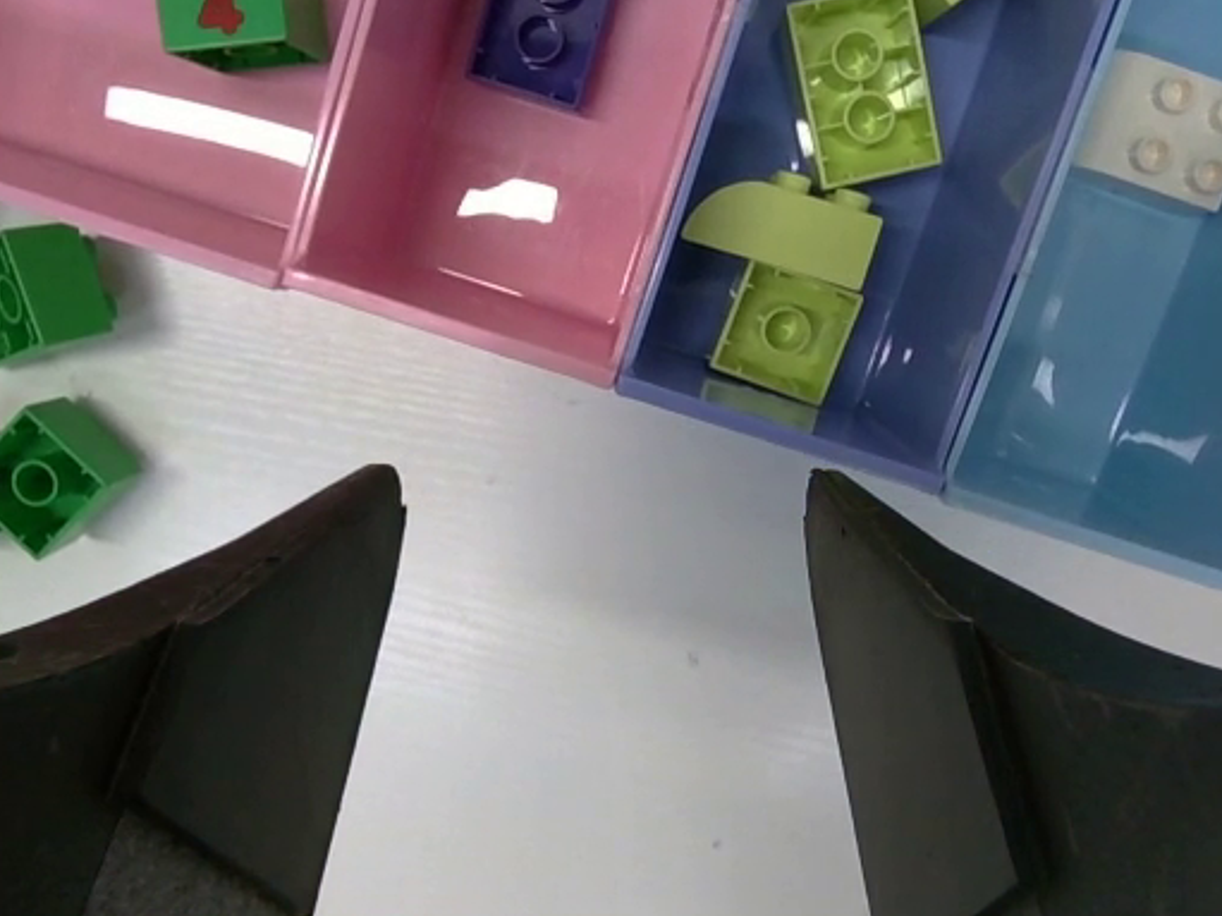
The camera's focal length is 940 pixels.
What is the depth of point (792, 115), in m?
0.26
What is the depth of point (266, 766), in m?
0.10
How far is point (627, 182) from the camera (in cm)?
26.3
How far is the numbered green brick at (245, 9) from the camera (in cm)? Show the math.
Real size ≈ 4.1 cm
Edge pixels: (158, 20), (322, 0)
Size in the image = sqrt((322 - 158)^2 + (20 - 0)^2) = 165 px
Depth = focal length * real size / size in the image = 940 * 4.1 / 165 = 23.4 cm
